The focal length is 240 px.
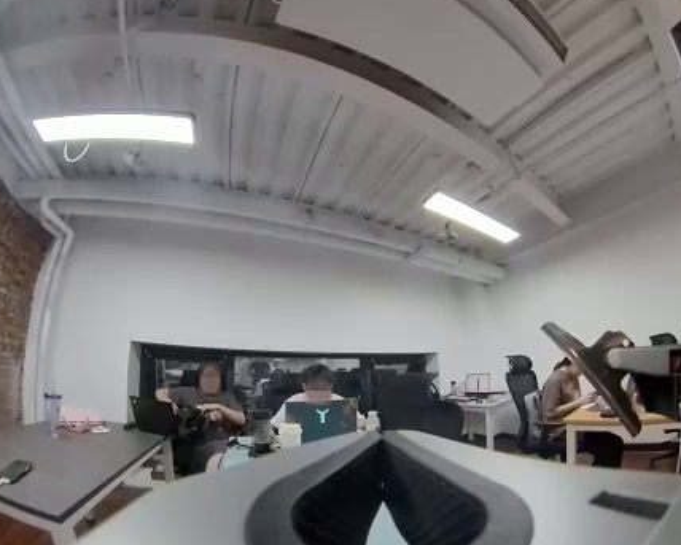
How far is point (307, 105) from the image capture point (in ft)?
5.339

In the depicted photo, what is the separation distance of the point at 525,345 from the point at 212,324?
3.605 metres

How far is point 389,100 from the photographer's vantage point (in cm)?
130.0

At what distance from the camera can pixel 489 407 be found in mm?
1650

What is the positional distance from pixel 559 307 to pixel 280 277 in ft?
10.673

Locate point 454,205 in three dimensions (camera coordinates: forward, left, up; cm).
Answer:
(172.9, -85.5, 53.5)

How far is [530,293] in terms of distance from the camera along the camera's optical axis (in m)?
2.559

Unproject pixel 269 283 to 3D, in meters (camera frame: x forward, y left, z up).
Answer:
(2.490, 0.740, -0.105)

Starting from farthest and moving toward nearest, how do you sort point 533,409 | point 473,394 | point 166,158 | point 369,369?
point 369,369 → point 473,394 → point 166,158 → point 533,409

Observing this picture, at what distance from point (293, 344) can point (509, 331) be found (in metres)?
2.762

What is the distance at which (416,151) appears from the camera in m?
1.957

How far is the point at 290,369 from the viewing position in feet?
7.837

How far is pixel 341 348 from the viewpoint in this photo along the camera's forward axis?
8.280ft

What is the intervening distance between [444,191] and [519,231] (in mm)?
1020

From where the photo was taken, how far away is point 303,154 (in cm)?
204.4

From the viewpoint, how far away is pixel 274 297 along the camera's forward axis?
8.052 feet

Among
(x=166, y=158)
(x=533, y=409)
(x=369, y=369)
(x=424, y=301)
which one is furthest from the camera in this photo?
(x=424, y=301)

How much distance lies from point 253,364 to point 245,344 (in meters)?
0.264

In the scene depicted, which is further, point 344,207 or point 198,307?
point 344,207

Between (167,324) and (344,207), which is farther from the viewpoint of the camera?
(344,207)

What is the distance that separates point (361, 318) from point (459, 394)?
1452mm

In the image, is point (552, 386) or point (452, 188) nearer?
point (552, 386)

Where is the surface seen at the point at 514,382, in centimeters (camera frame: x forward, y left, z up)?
(145.5, -136.0, -81.5)
